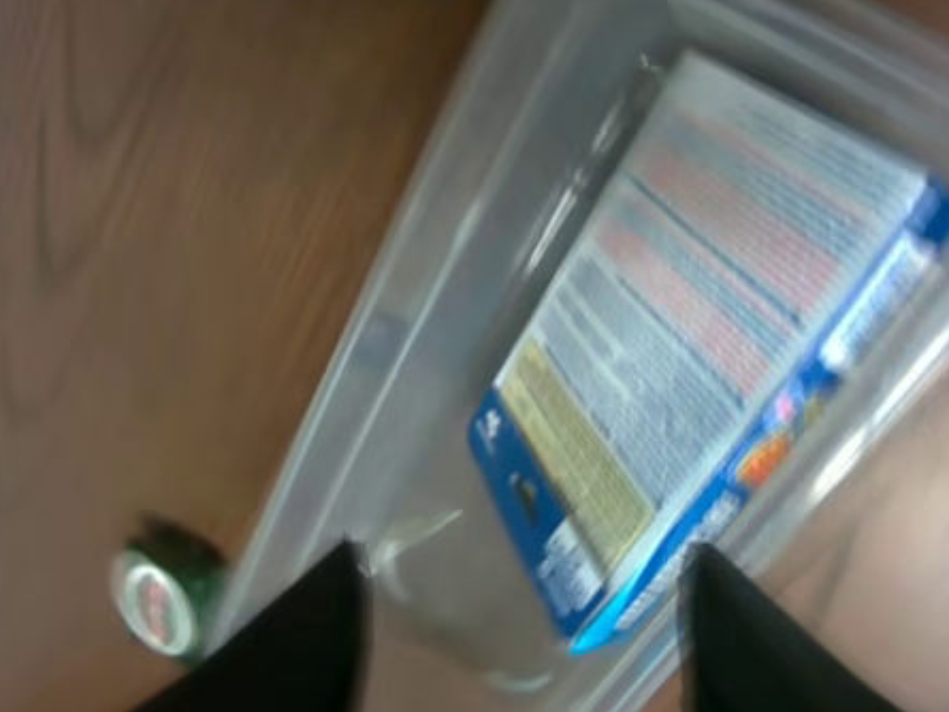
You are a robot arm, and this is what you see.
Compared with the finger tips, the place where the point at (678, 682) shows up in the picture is lower.
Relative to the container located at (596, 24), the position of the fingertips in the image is lower.
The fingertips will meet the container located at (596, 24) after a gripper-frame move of 2.6 centimetres to the right, 7.3 centimetres up and 21.9 centimetres forward.
